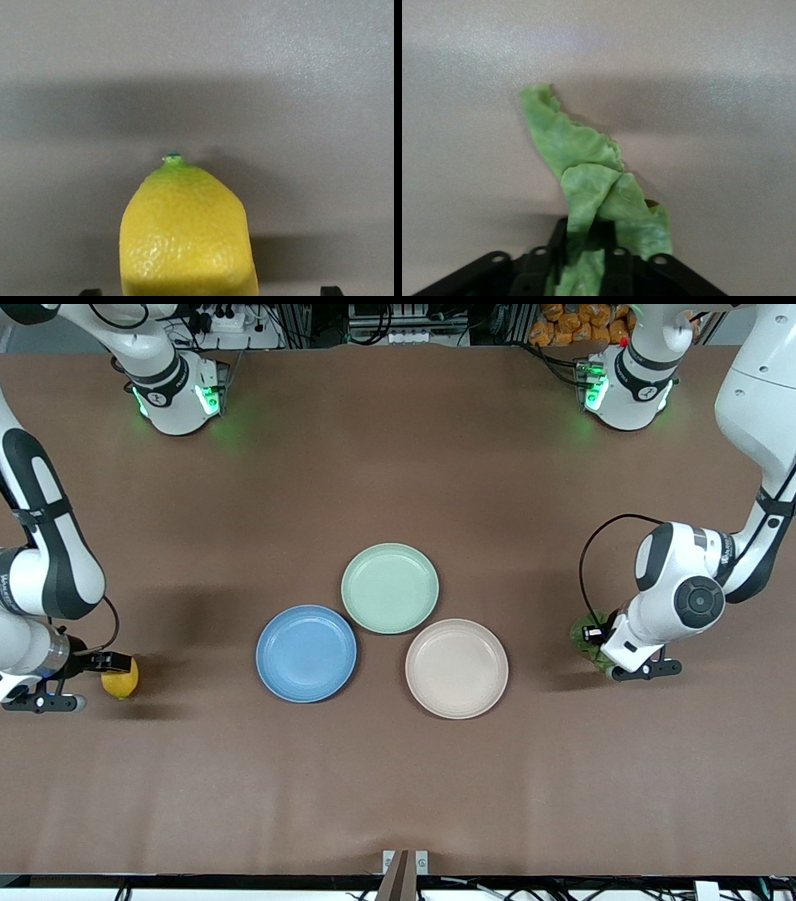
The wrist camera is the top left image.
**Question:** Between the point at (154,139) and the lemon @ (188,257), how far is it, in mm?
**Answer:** It's about 72 mm.

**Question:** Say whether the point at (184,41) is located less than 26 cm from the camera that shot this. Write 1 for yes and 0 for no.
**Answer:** 1

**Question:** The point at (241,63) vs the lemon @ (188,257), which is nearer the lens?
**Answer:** The nearer one is the lemon @ (188,257).

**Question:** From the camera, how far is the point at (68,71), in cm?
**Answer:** About 19.6 cm from the camera.

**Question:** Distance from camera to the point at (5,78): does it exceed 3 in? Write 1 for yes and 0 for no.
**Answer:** 1

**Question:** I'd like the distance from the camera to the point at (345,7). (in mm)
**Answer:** Looks like 174 mm.

